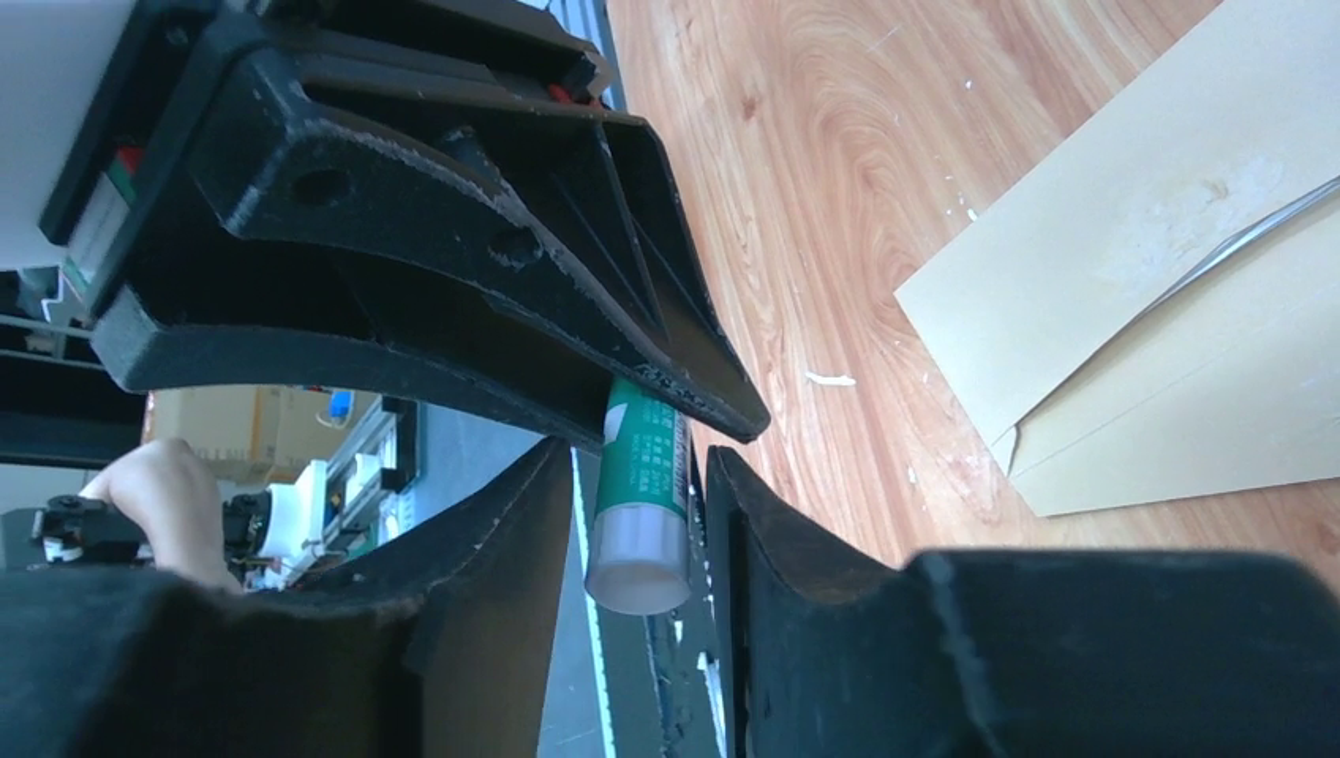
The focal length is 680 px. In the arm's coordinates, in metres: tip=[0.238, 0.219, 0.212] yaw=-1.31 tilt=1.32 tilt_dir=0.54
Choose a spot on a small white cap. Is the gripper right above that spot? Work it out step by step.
Small white cap: at (639, 544)
Going straight down, the gripper lands at: (1018, 519)
Offset right in the picture ≈ 0.018 m, ignoring height (the point only appears left of the landing spot because of the viewpoint)
Offset up in the picture ≈ -0.020 m
Picture right, in the arm's axes = (cos(yaw), sin(yaw)) = (cos(-1.31), sin(-1.31)) = (0.258, -0.966)
Picture up, in the arm's axes = (-sin(yaw), cos(yaw)) = (0.966, 0.258)
Move = offset right × picture right + offset up × picture up = 0.018 × (0.258, -0.966) + (-0.020) × (0.966, 0.258) = (-0.015, -0.023) m
Goal = tip + move = (0.238, 0.219) + (-0.015, -0.023) = (0.223, 0.196) m
Distance to move = √((-0.015)² + (-0.023)²) = 0.027 m
Lined up (within 0.02 m)? 0.027 ≥ 0.02, so no
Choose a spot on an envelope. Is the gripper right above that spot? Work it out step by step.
Envelope: at (1170, 403)
Going straight down, the gripper lands at: (1018, 519)
Offset right in the picture ≈ 0.061 m
Offset up in the picture ≈ 0.035 m
Picture right, in the arm's axes = (cos(yaw), sin(yaw)) = (cos(-1.31), sin(-1.31)) = (0.258, -0.966)
Picture up, in the arm's axes = (-sin(yaw), cos(yaw)) = (0.966, 0.258)
Move = offset right × picture right + offset up × picture up = 0.061 × (0.258, -0.966) + 0.035 × (0.966, 0.258) = (0.050, -0.050) m
Goal = tip + move = (0.238, 0.219) + (0.050, -0.050) = (0.288, 0.169) m
Distance to move = √(0.050² + (-0.050)²) = 0.071 m
Lined up (within 0.02 m)? 0.071 ≥ 0.02, so no
